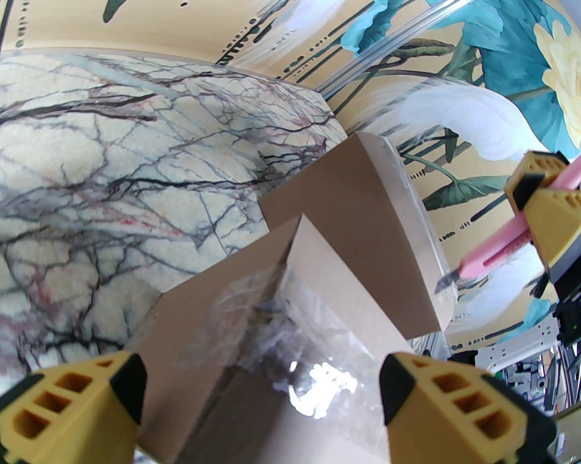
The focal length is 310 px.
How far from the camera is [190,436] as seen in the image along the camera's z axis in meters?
0.07

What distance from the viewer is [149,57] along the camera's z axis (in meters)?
0.37

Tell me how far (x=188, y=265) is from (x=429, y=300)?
239mm

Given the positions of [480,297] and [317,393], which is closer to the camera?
[317,393]

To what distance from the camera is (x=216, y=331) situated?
0.11m

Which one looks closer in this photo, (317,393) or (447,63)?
(317,393)

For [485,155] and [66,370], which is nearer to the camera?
[66,370]

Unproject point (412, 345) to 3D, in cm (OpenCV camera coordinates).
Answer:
(32.1, 26.5, 55.1)

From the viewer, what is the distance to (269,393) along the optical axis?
0.09m

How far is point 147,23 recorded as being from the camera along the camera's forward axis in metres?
0.34

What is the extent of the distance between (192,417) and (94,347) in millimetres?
163

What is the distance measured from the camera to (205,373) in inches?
3.62

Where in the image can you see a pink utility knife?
(495, 255)

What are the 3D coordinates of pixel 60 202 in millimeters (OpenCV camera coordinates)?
(-176, -17, 217)

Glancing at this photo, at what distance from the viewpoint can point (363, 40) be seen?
2.123ft

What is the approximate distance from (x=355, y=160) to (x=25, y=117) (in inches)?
13.57

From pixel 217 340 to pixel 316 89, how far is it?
2.807 ft

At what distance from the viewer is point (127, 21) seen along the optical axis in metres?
0.31
